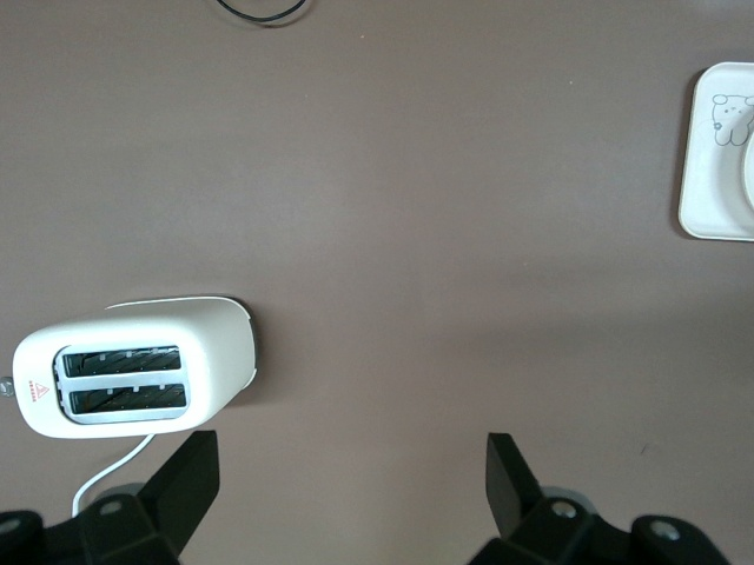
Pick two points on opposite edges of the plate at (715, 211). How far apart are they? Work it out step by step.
Actual size ≈ 22.1 cm
Opposite edges: (716, 65), (716, 238)
Size in the image = 238 - 65 = 173 px
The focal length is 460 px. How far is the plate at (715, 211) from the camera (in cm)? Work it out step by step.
Depth = focal length · actual size / size in the image = 460 · 22.1 / 173 = 58.8 cm
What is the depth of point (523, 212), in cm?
61.3
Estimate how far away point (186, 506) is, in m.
0.127
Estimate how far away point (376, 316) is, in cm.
63.3
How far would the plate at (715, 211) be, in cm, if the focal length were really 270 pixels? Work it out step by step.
Depth = focal length · actual size / size in the image = 270 · 22.1 / 173 = 34.5 cm
